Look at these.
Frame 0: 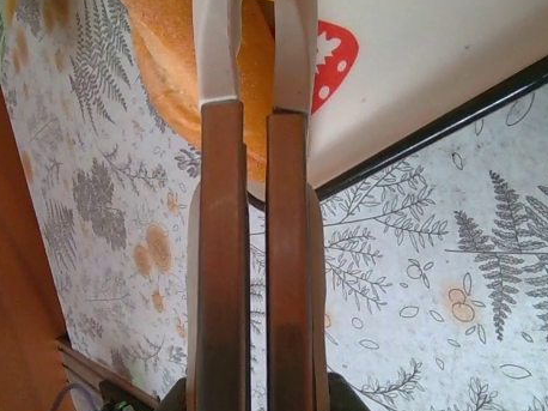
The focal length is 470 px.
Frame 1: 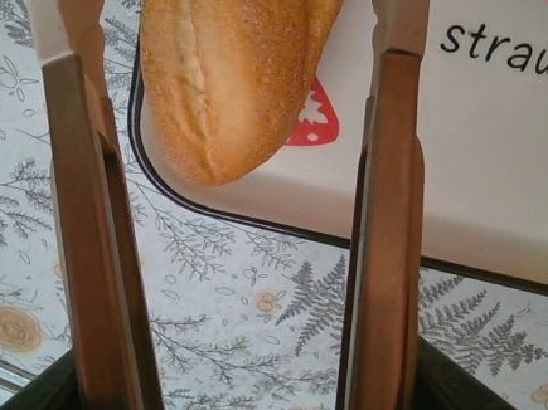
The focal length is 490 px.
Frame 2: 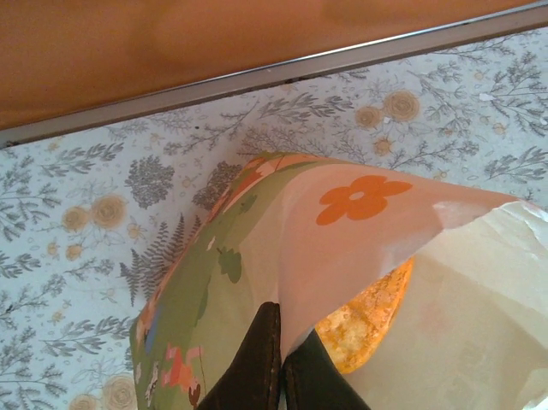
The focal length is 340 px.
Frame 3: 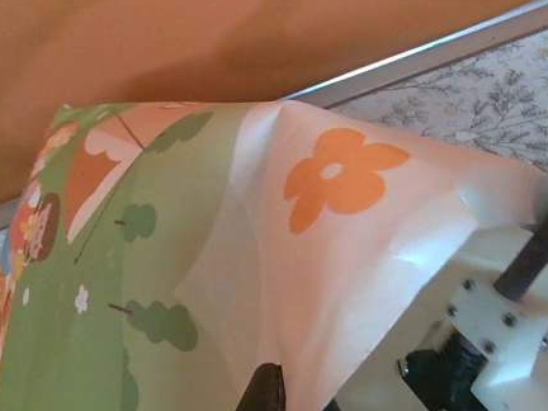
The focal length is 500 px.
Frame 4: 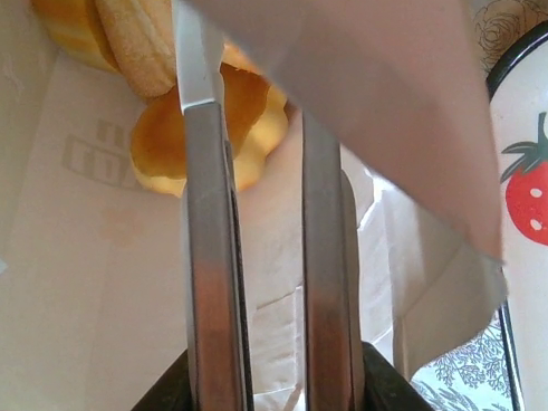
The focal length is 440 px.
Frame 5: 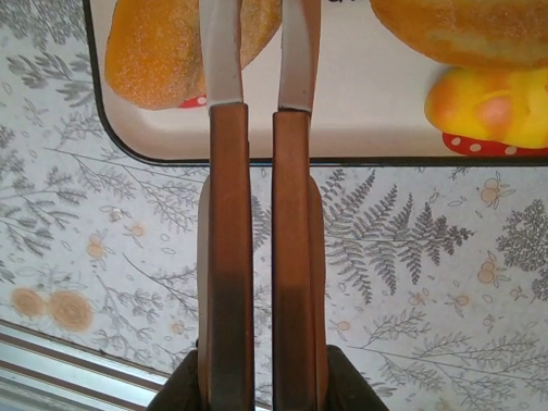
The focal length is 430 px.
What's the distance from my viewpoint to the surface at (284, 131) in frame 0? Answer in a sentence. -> Its depth is about 8.9 centimeters.
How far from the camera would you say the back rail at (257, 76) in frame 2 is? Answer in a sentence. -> That's 41.6 centimeters.
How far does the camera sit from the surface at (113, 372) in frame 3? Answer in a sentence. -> The camera is 17.8 centimeters from the surface at (113, 372) in frame 3.
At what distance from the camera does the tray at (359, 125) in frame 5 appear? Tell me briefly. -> 28.2 centimeters from the camera.
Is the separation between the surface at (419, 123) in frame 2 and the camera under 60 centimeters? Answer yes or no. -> yes
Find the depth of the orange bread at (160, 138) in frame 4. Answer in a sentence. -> I'd say 22.4 centimeters.
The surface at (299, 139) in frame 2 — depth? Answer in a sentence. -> The surface at (299, 139) in frame 2 sits about 38.2 centimeters away.
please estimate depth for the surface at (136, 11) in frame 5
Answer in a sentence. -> The surface at (136, 11) in frame 5 sits about 15.0 centimeters away.
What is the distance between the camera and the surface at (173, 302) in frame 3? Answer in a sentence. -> It's about 17.4 centimeters away.
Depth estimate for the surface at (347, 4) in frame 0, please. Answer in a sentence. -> It's roughly 18.8 centimeters from the lens.
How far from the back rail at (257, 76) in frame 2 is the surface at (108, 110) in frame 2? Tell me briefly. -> Straight line: 19.4 centimeters.
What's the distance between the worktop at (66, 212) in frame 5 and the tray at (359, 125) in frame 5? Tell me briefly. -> Estimated: 23.1 centimeters.
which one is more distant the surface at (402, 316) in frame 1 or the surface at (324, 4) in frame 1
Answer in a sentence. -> The farther one is the surface at (324, 4) in frame 1.
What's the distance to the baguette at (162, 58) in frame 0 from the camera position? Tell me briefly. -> Estimated at 20.0 centimeters.
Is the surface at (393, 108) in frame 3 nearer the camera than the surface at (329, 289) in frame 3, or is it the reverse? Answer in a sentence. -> The surface at (329, 289) in frame 3 is the nearer one.
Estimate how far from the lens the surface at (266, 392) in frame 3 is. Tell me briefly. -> Maybe 7.8 centimeters.
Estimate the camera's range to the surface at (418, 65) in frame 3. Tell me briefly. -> 43.7 centimeters from the camera.
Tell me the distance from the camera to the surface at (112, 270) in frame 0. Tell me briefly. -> Approximately 46.3 centimeters.
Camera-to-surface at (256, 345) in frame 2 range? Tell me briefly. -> Somewhere near 6.8 centimeters.
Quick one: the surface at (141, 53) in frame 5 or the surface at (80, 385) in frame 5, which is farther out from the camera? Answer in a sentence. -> The surface at (80, 385) in frame 5 is the farther one.
